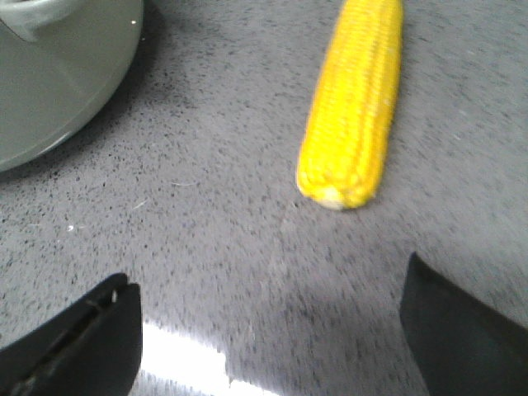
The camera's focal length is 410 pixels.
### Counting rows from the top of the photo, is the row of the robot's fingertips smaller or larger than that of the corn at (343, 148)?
Larger.

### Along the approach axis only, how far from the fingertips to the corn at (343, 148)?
~123 mm.

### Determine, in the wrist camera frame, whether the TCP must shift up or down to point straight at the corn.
Up.

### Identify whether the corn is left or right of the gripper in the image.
Right.

